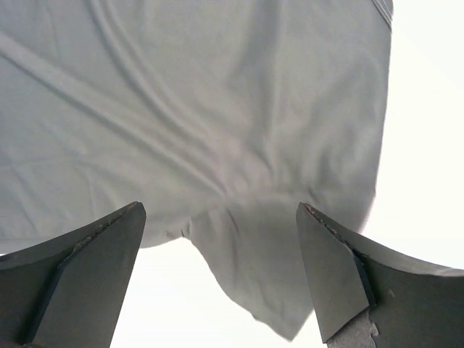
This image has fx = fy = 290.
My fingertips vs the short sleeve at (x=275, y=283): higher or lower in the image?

higher

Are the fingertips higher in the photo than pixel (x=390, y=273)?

yes

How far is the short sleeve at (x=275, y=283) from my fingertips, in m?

0.156 m

